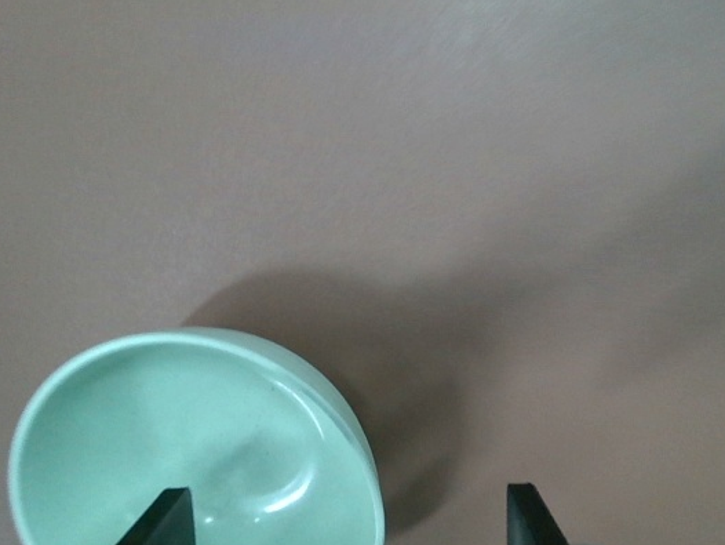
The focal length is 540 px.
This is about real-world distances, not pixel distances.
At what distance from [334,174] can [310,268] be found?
1.49 inches

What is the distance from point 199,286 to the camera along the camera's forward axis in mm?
222

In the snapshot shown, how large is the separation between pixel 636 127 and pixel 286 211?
5.28 inches

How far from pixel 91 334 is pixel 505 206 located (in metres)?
0.180

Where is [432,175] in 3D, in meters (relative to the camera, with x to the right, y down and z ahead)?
(0.026, -0.036, 0.203)

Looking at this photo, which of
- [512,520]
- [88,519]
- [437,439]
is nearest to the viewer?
[512,520]

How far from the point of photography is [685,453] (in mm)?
208

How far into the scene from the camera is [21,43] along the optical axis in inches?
8.39

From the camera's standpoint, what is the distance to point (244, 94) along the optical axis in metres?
0.206

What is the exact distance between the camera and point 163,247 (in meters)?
0.221

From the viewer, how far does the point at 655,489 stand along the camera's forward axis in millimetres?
212

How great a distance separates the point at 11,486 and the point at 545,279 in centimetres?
19.7

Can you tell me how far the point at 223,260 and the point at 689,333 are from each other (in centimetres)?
18.7

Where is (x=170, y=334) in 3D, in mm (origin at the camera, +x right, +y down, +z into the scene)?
(-60, 19, 168)

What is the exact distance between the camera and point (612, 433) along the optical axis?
0.211 meters

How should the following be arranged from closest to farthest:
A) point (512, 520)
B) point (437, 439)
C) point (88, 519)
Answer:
1. point (512, 520)
2. point (88, 519)
3. point (437, 439)

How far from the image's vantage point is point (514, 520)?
0.439 feet

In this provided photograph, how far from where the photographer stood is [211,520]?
0.216 m

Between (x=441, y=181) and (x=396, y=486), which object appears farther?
(x=396, y=486)

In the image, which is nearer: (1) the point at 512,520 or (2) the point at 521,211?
(1) the point at 512,520

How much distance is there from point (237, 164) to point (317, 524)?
0.471ft

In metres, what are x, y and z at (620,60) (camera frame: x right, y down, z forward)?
(0.091, -0.075, 0.187)

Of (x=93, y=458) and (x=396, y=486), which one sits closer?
(x=93, y=458)
